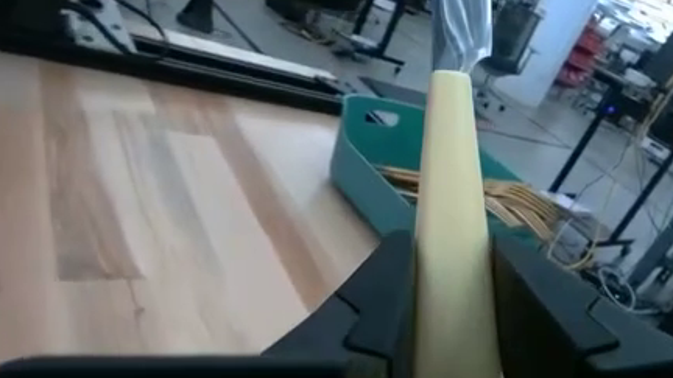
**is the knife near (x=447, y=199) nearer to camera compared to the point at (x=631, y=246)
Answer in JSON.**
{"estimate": true}

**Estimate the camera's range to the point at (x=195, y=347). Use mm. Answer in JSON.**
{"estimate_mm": 278}

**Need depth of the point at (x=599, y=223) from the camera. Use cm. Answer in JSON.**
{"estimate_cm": 309.1}

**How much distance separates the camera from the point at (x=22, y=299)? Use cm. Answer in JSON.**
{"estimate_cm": 26.5}

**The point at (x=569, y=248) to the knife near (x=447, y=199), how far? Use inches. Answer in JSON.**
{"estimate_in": 118.5}

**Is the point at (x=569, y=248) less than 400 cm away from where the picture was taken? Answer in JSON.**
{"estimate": true}

